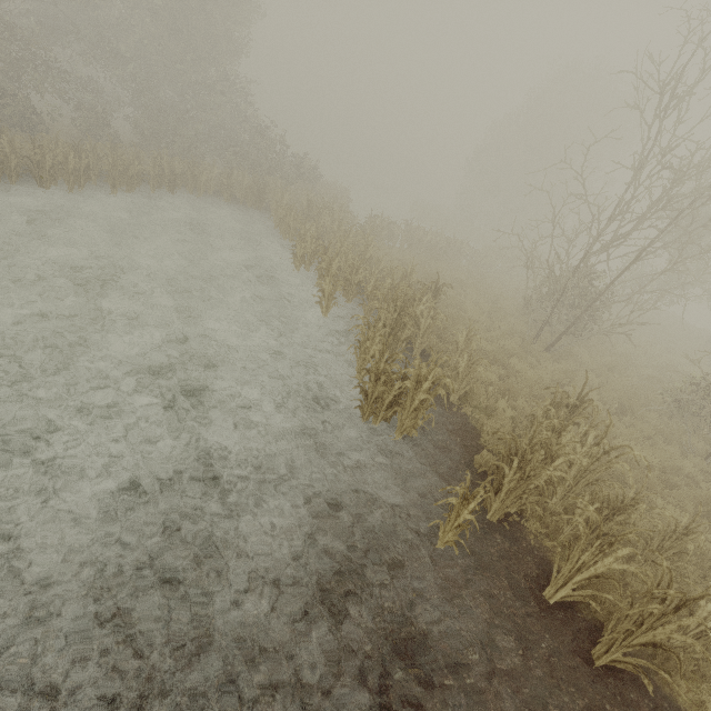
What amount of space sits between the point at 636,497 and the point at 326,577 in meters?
4.74

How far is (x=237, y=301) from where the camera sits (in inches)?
412

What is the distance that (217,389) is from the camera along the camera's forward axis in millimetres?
6926

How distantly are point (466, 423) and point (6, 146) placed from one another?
19720 millimetres

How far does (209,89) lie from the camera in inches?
922

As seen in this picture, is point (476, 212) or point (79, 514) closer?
point (79, 514)

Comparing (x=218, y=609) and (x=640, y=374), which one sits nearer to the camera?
(x=218, y=609)

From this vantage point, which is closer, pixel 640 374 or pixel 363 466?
pixel 363 466

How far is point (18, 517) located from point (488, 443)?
24.9 ft

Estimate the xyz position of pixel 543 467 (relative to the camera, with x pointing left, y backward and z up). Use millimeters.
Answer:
(-2862, -5402, -1697)

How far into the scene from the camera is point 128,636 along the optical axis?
3453 mm

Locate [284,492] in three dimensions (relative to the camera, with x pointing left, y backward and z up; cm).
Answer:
(105, -530, -205)

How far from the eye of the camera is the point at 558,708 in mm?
3842

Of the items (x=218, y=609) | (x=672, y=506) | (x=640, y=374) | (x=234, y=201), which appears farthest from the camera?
(x=234, y=201)

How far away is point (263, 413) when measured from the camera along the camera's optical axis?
6.66 meters

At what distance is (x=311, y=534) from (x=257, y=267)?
35.3 ft

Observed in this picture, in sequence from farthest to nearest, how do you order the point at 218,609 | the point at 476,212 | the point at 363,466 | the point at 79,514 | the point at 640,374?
the point at 476,212 > the point at 640,374 > the point at 363,466 > the point at 79,514 > the point at 218,609

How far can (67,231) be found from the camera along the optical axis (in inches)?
448

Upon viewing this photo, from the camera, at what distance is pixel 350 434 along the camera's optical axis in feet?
22.2

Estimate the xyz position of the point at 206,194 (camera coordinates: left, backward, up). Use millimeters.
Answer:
(9096, -21641, 9772)

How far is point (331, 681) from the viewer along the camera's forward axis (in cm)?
355

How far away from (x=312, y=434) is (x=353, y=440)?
30.6 inches
